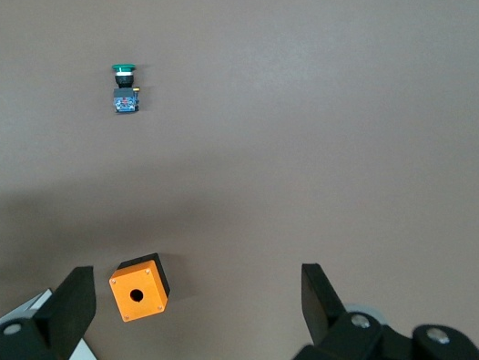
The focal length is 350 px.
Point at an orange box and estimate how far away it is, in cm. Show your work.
Location: (139, 284)
Endpoints: (130, 259), (149, 315)
Size in pixels = sqrt((149 - 130)**2 + (315 - 259)**2) = 59 px
Actual size ~ 9.7 cm
Distance = focal length * actual size / size in pixels = 350 * 9.7 / 59 = 57.5 cm
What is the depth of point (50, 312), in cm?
11.5
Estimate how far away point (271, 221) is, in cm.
61.9
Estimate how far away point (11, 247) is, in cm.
63.5
